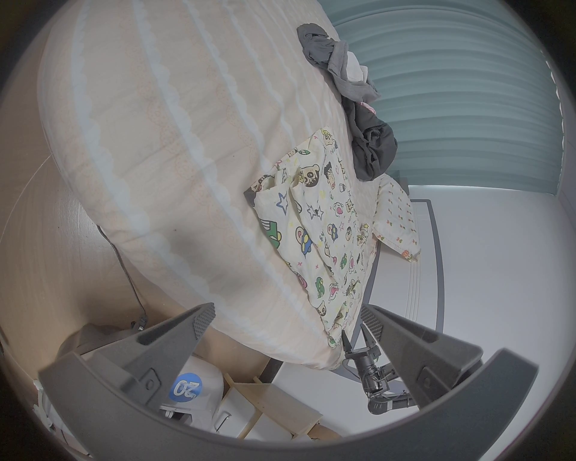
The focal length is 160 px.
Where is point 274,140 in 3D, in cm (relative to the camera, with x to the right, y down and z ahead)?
(-1.9, -12.6, 20.0)

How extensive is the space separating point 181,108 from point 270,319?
0.929 ft

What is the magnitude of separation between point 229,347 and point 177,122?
0.856 metres

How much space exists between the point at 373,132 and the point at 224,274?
1.914 ft

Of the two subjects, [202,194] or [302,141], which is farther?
[302,141]

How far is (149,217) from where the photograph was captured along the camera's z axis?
10.2cm

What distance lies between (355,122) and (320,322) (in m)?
0.623

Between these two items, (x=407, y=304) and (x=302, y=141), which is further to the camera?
(x=407, y=304)

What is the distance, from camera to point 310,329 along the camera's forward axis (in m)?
0.304

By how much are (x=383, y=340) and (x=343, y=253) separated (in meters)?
0.363

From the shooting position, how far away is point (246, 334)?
199mm

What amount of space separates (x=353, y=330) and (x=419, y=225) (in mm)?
921

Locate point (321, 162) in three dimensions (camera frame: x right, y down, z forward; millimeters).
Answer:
(59, -122, 261)

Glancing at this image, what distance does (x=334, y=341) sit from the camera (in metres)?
0.414

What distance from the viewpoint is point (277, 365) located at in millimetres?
774

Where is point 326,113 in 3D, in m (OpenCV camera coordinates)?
(0.100, -0.301, 0.335)

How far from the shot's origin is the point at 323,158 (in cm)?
26.6

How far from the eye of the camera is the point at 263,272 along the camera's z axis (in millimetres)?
197

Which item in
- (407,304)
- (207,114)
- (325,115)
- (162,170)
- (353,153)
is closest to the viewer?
(162,170)

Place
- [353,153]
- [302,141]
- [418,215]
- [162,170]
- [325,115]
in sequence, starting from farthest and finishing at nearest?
[418,215]
[353,153]
[325,115]
[302,141]
[162,170]

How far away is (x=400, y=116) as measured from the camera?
0.980 meters

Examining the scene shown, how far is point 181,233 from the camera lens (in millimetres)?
123
